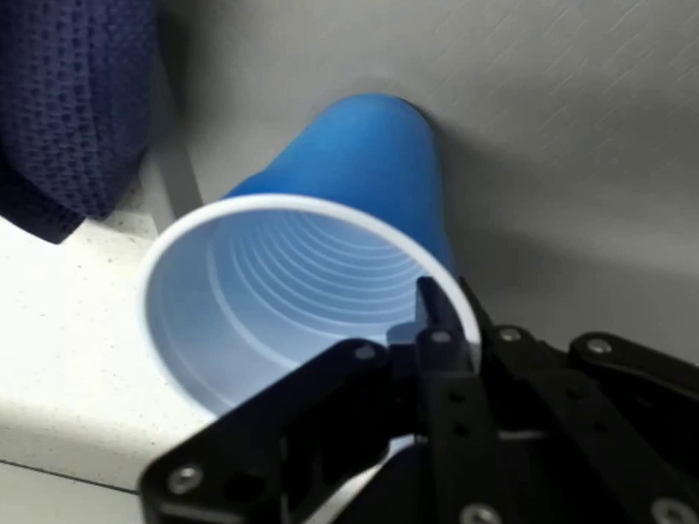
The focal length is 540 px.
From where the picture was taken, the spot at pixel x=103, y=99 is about 0.186 m away.
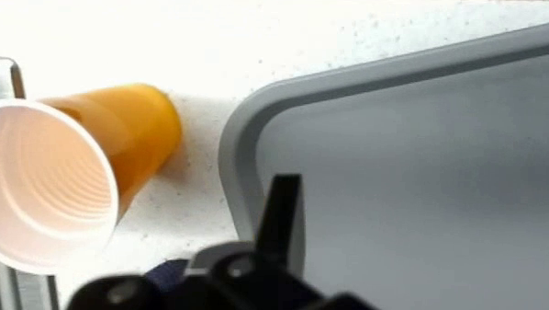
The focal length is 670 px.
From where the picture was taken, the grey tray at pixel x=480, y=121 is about 0.392 m away.
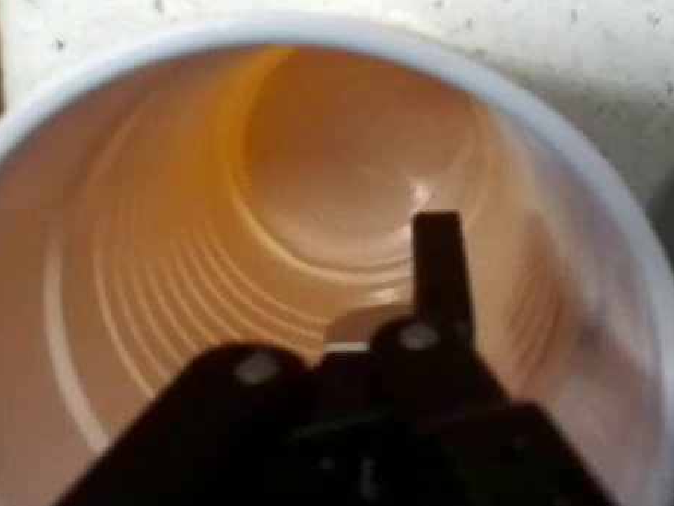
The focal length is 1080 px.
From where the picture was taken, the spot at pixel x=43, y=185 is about 0.144 m away.
